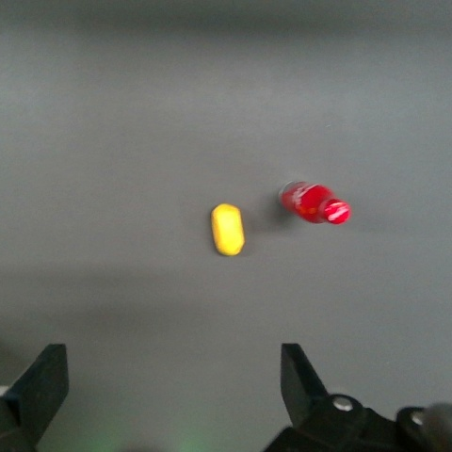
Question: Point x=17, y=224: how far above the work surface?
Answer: Roughly 0 millimetres

